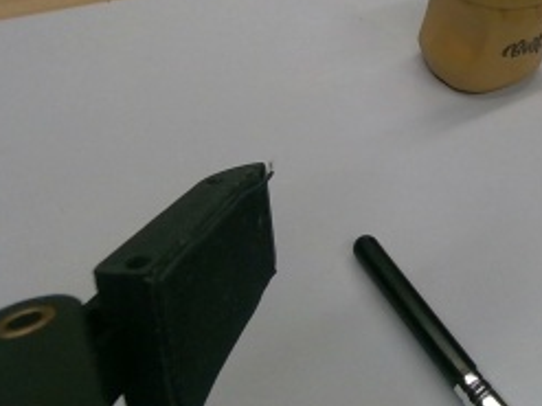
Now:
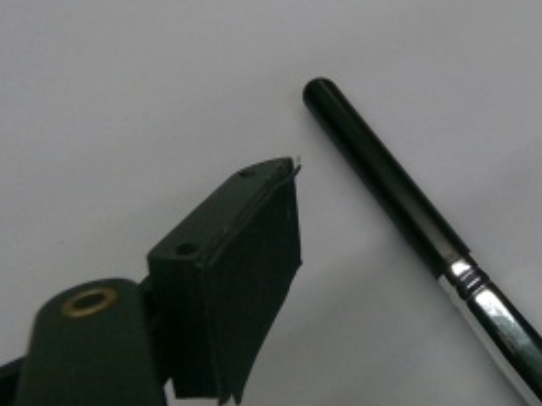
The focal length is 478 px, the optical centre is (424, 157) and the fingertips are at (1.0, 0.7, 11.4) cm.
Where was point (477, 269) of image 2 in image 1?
[482, 379]
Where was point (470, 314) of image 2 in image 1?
out of view
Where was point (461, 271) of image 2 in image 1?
[471, 381]
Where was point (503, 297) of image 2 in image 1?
[502, 401]
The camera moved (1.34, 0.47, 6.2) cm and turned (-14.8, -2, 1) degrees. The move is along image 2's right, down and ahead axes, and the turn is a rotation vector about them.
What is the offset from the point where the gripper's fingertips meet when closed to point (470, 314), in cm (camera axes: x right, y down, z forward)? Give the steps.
Same point in image 1: out of view, so can't triangulate
Depth ≈ 12.2 cm
Right of the camera = (x − centre x) × depth ÷ focal length = (470 − 424) × 12.2 ÷ 478 = 1.2 cm
Down from the camera = (y − centre y) × depth ÷ focal length = (314 − 157) × 12.2 ÷ 478 = 4.0 cm
Offset = (right, down, depth) − fingertips = (1.2, 4.0, 12.2) − (1.0, 0.7, 11.4) = (0.2, 3.3, 0.8) cm
Would the fingertips close on that exact spot? no
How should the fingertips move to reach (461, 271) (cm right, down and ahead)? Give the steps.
Same point in image 1: (471, 381)
Lens distortion: small
Corrected for the turn = (471, 381) rotated by (14.8, 2, -1) degrees = (486, 244)
Parallax in y = 244 − 271 = -27 px
Pixels from centre = 244 − 157 = 87 px
Depth = (focal length × move down − pixels from centre × move ahead) ÷ parallax = (478 × 0.47 − 87 × 6.2) ÷ (-27) = (224.66 − 539.4) ÷ (-27) = -314.74 ÷ (-27) = 11.7 cm
Right of the camera = (x − centre x) × depth ÷ focal length = (461 − 424) × 11.7 ÷ 478 = 0.9 cm
Down from the camera = (y − centre y) × depth ÷ focal length = (271 − 157) × 11.7 ÷ 478 = 2.8 cm
Offset = (right, down, depth) − fingertips = (0.9, 2.8, 11.7) − (1.0, 0.7, 11.4) = (-0.1, 2.1, 0.3) cm
Would the fingertips close on that exact spot? no
